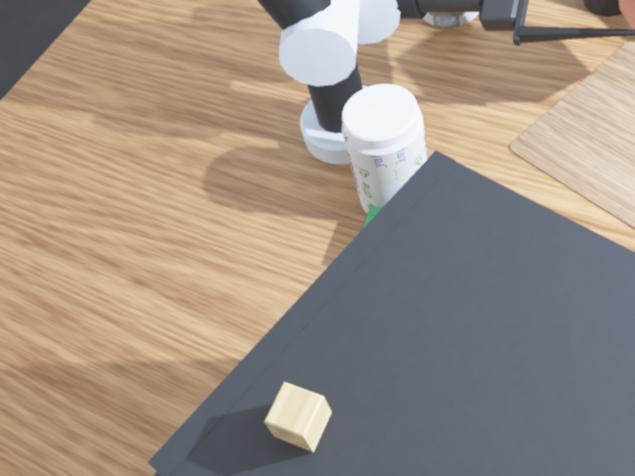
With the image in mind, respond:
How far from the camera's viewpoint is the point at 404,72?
1.019 metres

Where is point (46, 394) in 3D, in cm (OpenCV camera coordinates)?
(-30.0, 17.3, 85.7)

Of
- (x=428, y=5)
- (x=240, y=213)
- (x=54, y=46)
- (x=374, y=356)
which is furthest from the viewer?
(x=54, y=46)

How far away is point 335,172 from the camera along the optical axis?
949 mm

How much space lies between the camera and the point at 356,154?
2.619ft

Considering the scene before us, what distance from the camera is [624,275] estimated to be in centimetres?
44.9

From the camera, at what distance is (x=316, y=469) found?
423 mm

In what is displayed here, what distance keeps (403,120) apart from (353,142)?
0.183ft

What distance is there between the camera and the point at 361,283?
48.3 centimetres

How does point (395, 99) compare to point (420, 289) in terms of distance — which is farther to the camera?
point (395, 99)

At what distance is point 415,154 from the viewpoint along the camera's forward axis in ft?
2.630

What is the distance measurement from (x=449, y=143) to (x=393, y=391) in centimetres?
55.0

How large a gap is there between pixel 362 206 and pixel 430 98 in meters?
0.187

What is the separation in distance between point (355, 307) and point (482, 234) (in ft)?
0.303

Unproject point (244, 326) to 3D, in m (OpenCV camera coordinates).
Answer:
(-0.080, 0.098, 0.853)

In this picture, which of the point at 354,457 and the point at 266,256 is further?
the point at 266,256

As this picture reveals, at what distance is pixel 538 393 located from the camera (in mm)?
421
